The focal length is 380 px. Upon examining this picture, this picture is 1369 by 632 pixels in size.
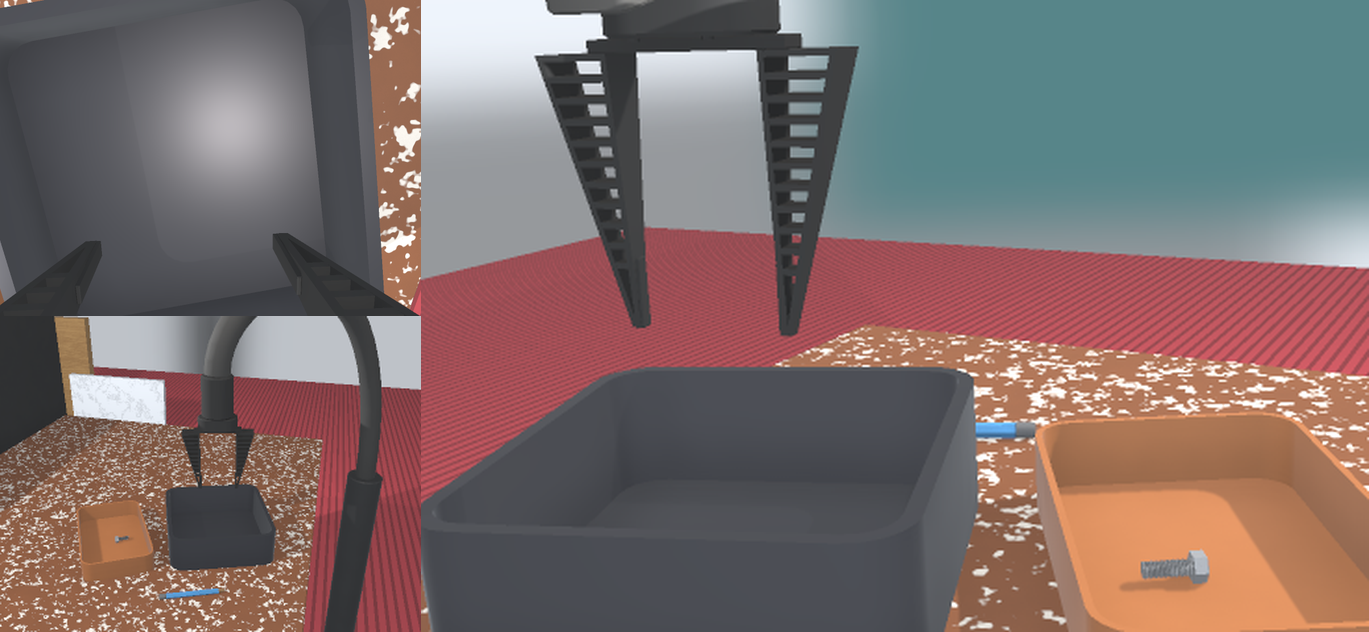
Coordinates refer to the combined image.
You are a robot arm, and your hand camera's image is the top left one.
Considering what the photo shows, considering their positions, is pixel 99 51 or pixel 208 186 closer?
pixel 99 51

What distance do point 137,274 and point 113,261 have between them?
0.021 m

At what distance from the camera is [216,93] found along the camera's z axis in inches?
9.96

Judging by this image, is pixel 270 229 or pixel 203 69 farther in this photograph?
pixel 270 229

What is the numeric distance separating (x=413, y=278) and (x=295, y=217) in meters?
0.109

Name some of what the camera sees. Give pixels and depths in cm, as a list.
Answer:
- bin (167, 146): 25.7 cm

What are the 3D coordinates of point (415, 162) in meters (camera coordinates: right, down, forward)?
(0.146, 0.004, 0.281)

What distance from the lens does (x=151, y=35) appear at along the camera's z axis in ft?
0.789

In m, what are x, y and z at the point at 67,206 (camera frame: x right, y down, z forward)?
(-0.101, 0.034, 0.259)

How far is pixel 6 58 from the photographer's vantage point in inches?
9.08

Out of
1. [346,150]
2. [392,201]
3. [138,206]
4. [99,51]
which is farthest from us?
[392,201]

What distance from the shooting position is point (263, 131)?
0.859 feet

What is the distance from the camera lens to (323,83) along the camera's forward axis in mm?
234

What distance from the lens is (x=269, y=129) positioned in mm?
262

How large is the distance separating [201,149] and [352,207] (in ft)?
0.332

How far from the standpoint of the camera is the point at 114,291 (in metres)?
0.277

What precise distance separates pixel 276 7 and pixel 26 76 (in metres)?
0.167

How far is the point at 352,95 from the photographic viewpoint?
7.84 inches
